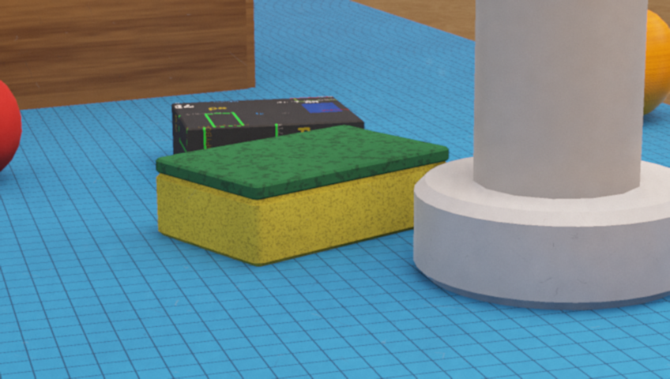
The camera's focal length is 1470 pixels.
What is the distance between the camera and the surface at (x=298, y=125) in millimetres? 694
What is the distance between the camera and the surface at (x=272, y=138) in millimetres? 636
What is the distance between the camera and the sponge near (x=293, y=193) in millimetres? 565
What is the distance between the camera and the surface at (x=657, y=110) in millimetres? 874
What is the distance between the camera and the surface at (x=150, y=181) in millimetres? 701
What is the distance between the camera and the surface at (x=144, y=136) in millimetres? 809
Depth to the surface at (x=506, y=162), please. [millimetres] 522
